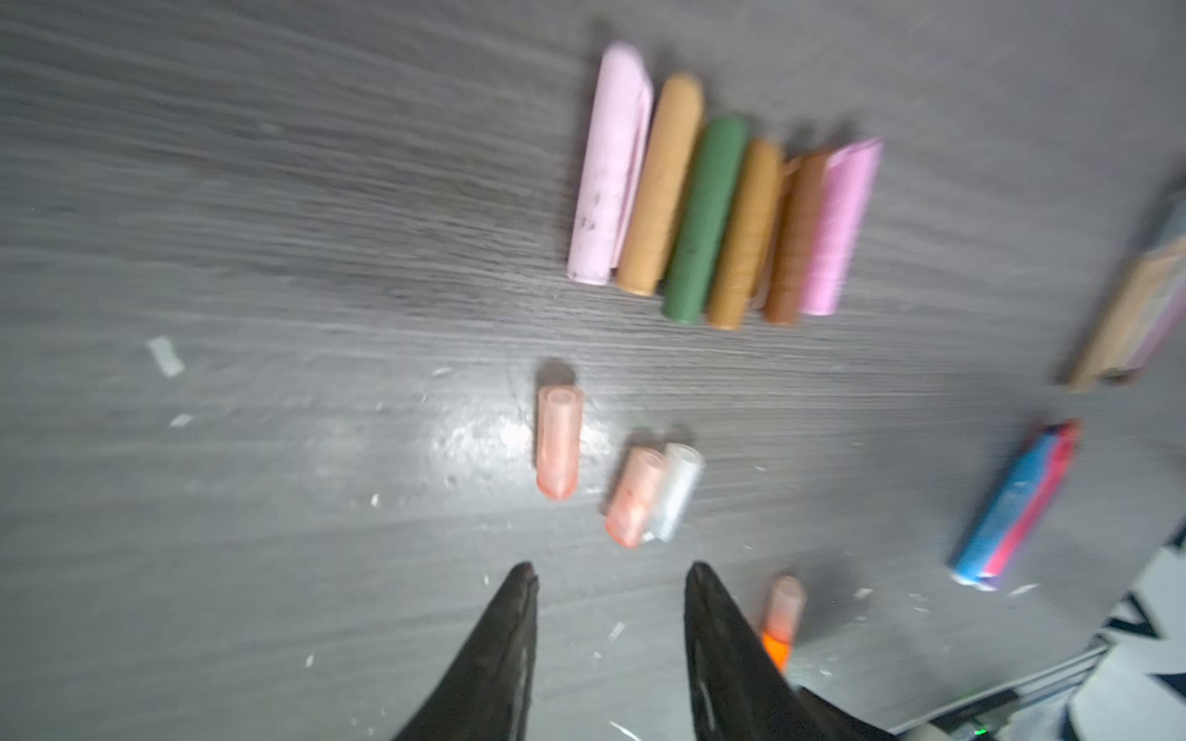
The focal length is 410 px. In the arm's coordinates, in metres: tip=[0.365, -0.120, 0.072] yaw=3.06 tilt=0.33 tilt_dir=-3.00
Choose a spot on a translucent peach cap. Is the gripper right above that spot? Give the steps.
Translucent peach cap: pixel (562, 399)
Spot straight below the gripper: (552, 450)
Gap right in the picture ~ 0.005 m
Gap up in the picture ~ 0.015 m
Picture right, in the arm's axes = (cos(yaw), sin(yaw)) = (cos(3.06), sin(3.06)) = (-0.997, 0.082)
Picture up, in the arm's axes = (-sin(yaw), cos(yaw)) = (-0.082, -0.997)
Move = gap right * picture right + gap up * picture up = 0.005 * (-0.997, 0.082) + 0.015 * (-0.082, -0.997) = (-0.006, -0.015) m
New position = tip + move = (0.365, -0.120) + (-0.006, -0.015) = (0.359, -0.135) m
Length of the move = sqrt((-0.006)**2 + (-0.015)**2) = 0.016 m
Lined up (within 0.02 m)? 0.016 < 0.02, so yes
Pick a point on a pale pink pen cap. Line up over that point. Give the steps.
Pale pink pen cap: pixel (850, 171)
Spot straight below the gripper: (552, 450)
Gap right in the picture ~ 0.109 m
Gap up in the picture ~ 0.082 m
Picture right, in the arm's axes = (cos(yaw), sin(yaw)) = (cos(3.06), sin(3.06)) = (-0.997, 0.082)
Picture up, in the arm's axes = (-sin(yaw), cos(yaw)) = (-0.082, -0.997)
Move = gap right * picture right + gap up * picture up = 0.109 * (-0.997, 0.082) + 0.082 * (-0.082, -0.997) = (-0.115, -0.073) m
New position = tip + move = (0.365, -0.120) + (-0.115, -0.073) = (0.250, -0.193) m
Length of the move = sqrt((-0.115)**2 + (-0.073)**2) = 0.136 m
Lined up to begin with (within 0.02 m)? 0.136 >= 0.02, so no
